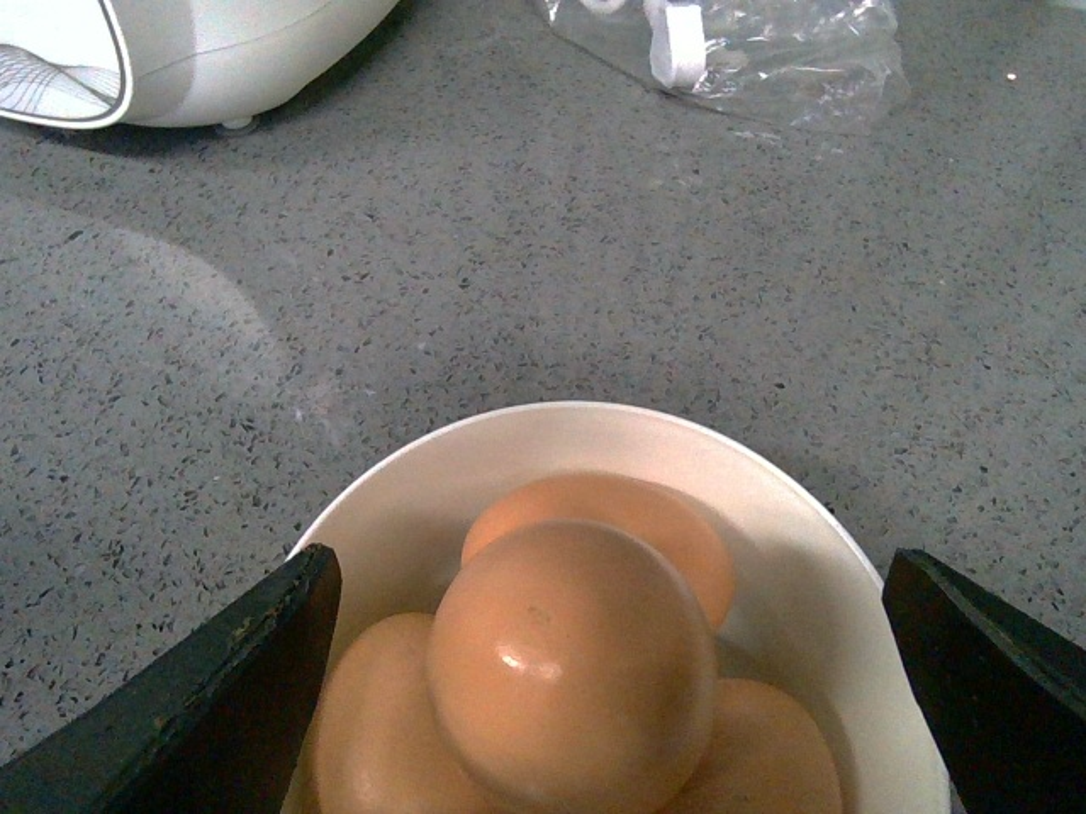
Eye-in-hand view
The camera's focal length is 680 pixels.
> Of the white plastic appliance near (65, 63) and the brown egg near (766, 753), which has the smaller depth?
brown egg
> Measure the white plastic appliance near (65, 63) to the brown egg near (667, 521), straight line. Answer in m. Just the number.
0.238
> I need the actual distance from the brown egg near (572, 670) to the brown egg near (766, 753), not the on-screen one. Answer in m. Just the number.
0.054
